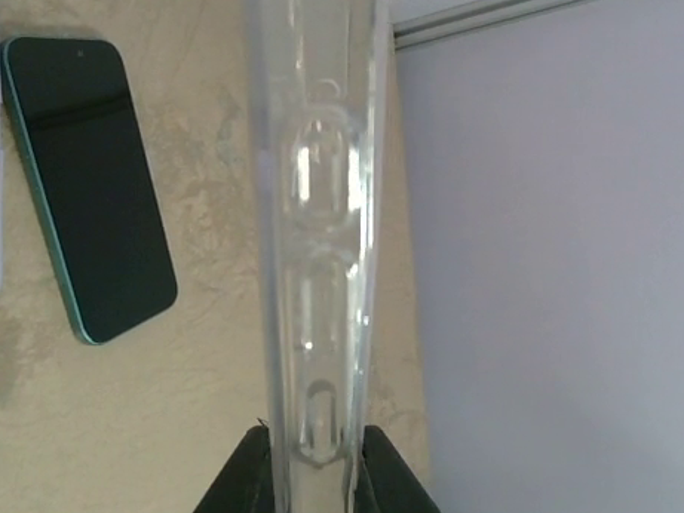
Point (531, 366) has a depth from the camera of 748 mm.
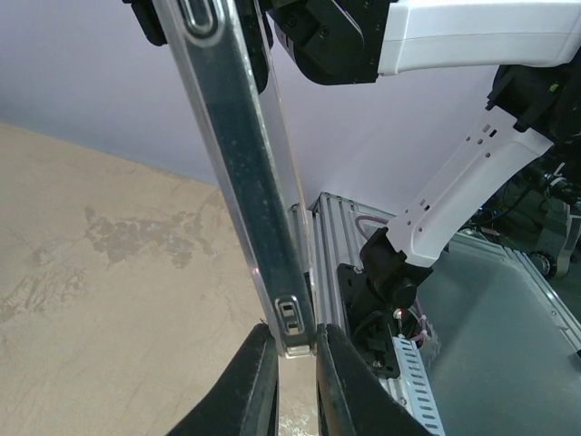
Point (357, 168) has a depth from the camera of 766 mm.
